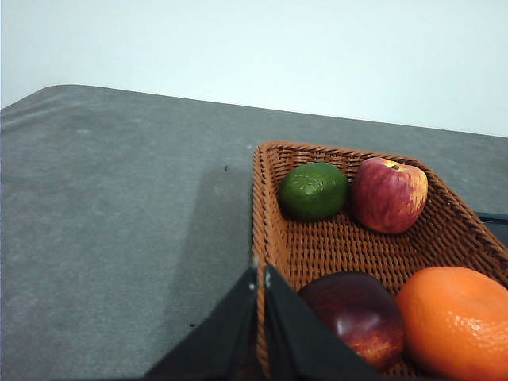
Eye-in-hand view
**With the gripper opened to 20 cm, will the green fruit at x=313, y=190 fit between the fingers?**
Yes

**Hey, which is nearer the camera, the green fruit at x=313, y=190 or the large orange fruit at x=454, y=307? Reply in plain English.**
Depth-wise, of the green fruit at x=313, y=190 and the large orange fruit at x=454, y=307, the nearer is the large orange fruit.

